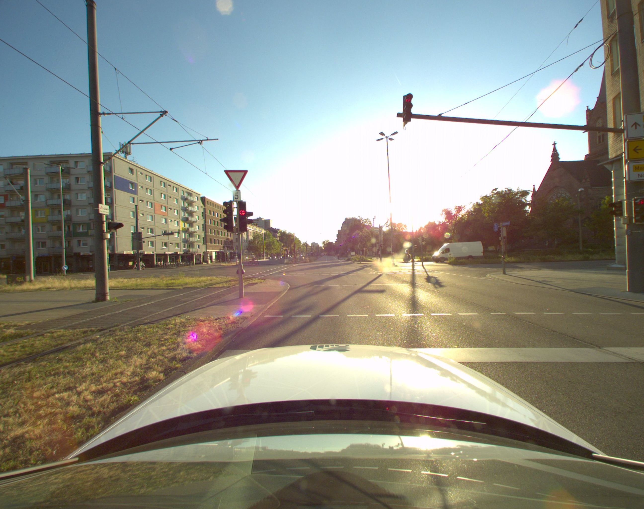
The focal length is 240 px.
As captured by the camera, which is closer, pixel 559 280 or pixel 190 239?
pixel 559 280

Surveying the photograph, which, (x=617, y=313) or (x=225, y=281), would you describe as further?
(x=225, y=281)

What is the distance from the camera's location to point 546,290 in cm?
945

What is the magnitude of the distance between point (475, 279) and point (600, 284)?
4692 millimetres

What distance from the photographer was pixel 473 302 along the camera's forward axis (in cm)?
722

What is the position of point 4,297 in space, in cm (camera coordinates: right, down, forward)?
(-1368, 186, 1023)

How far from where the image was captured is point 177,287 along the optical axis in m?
12.2

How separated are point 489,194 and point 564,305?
1790 inches

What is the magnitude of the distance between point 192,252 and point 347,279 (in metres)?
63.7

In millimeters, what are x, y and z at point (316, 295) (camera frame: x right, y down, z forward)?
(-372, 1558, 8981)

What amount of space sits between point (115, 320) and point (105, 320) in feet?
1.42

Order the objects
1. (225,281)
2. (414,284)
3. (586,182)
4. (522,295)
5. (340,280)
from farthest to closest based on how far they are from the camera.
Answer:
(586,182) → (225,281) → (340,280) → (414,284) → (522,295)

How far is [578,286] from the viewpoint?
32.6 feet

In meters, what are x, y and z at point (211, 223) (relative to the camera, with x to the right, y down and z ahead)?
(-37.49, -9.65, 78.80)

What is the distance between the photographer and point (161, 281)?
14.3 metres

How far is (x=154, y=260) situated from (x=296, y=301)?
58098 mm

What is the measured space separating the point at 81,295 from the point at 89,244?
45836 mm

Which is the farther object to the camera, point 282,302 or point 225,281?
point 225,281

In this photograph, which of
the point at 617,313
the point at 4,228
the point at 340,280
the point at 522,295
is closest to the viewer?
the point at 617,313

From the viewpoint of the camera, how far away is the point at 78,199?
43420 millimetres

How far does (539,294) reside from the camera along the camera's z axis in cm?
850

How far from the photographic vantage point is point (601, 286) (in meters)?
9.56

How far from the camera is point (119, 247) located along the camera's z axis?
44.2 metres
